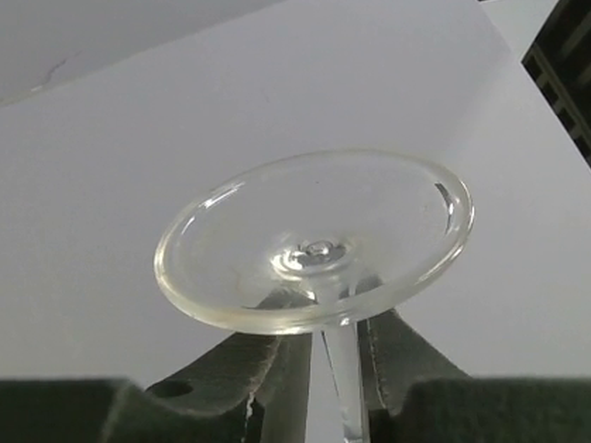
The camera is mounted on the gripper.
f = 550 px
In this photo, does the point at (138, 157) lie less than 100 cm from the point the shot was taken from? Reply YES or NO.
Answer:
YES
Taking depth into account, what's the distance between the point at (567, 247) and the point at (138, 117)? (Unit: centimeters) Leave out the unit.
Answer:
52.3
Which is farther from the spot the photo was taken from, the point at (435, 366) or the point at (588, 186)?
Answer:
point at (588, 186)
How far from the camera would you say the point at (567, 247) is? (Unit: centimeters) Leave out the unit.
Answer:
58.9
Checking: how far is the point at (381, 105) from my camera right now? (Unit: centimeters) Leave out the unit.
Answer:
65.8
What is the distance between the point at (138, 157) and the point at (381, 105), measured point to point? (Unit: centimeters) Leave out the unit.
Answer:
29.3
